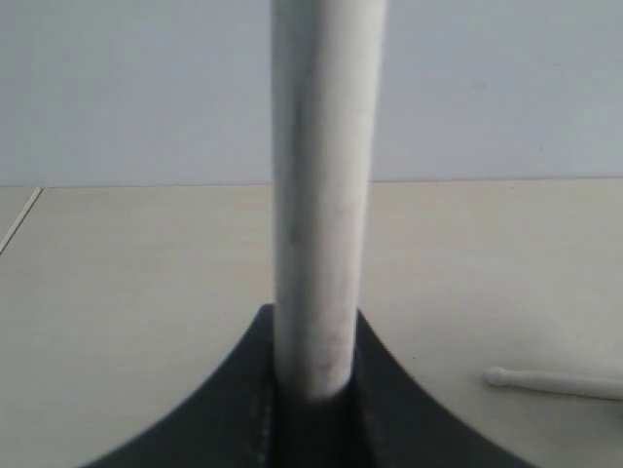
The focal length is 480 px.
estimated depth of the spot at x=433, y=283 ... 48.0cm.
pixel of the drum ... No drum visible.
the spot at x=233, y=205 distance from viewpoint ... 58.3cm.
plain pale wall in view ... Yep.
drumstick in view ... Yep.
